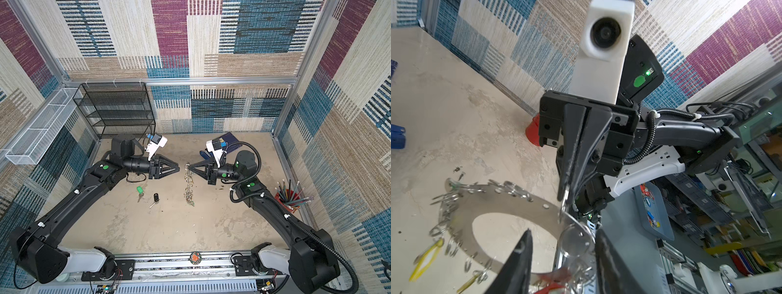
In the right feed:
**Question:** After going 200 mm forward, am I still short of the yellow tag at 426,255?
A: No
B: Yes
**Answer:** A

**Question:** Which direction and how far sideways to align the fingertips with the yellow tag at 426,255?
A: right by 224 mm
B: left by 224 mm
**Answer:** B

**Question:** How far above or below the gripper's pointing line is the yellow tag at 426,255 in the wrist camera image?
A: down by 191 mm
B: up by 191 mm
**Answer:** A

